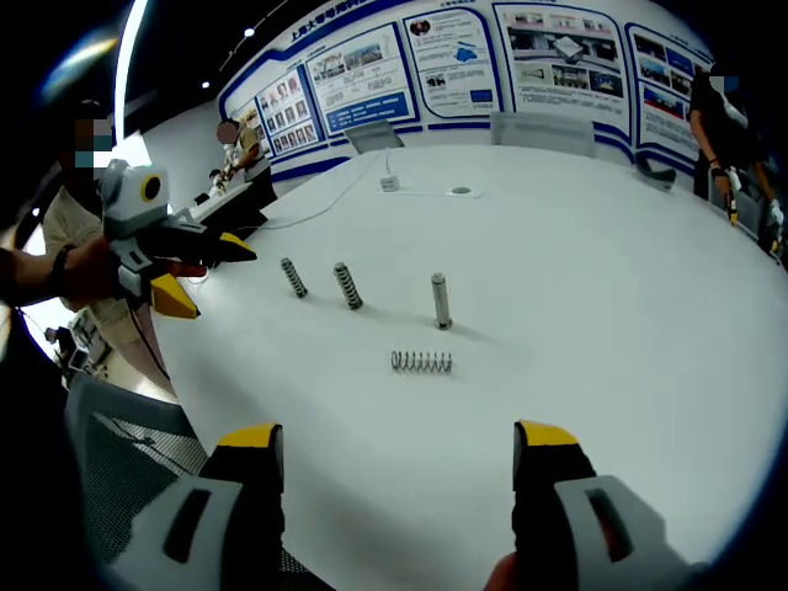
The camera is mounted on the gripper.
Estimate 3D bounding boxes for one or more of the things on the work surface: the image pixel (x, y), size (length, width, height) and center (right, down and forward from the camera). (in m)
metal pin: [443, 320]; [0.013, 0.008, 0.057]; [0.043, 0.008, 0.227] m

